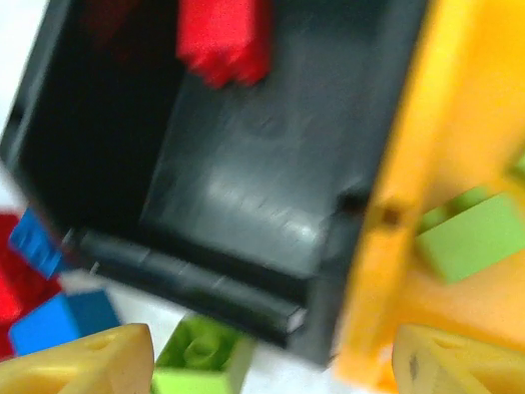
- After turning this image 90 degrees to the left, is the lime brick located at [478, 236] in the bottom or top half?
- Top
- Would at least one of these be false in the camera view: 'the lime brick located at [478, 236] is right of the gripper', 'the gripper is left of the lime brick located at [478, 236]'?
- No
